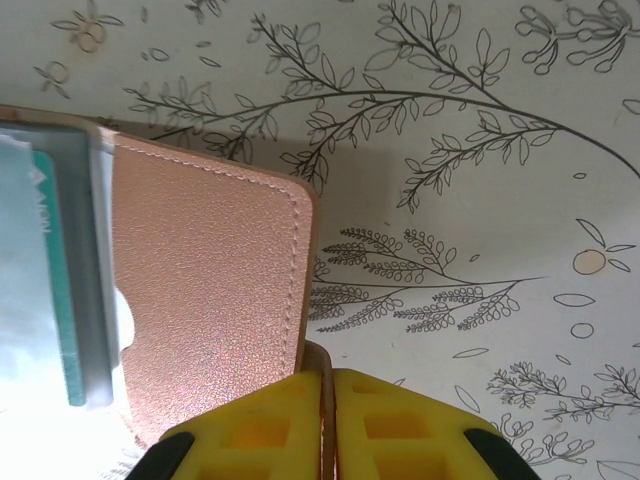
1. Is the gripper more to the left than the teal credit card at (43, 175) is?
no
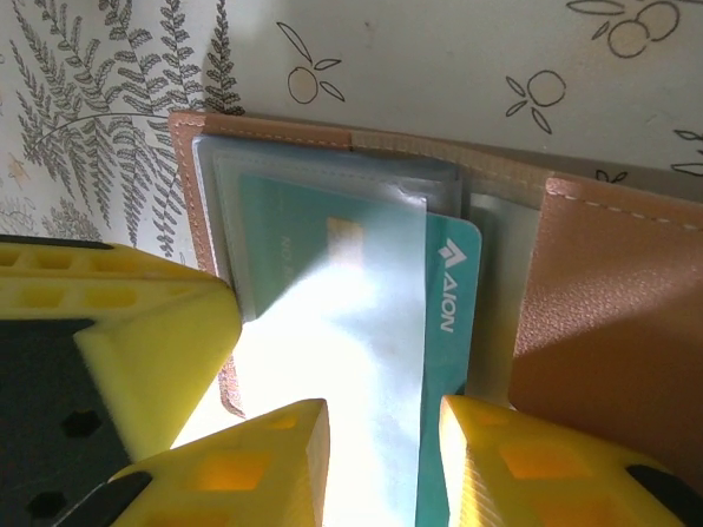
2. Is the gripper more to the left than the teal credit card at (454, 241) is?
yes
